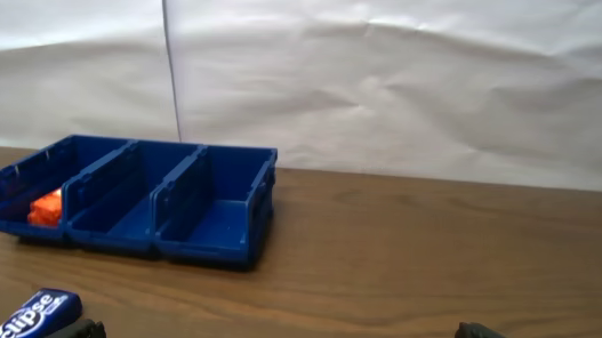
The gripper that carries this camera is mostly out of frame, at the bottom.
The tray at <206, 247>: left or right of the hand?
left

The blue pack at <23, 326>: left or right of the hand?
left

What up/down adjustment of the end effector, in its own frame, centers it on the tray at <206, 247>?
0.137m down

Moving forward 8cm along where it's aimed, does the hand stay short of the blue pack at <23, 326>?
yes

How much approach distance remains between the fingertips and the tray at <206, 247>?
0.237m

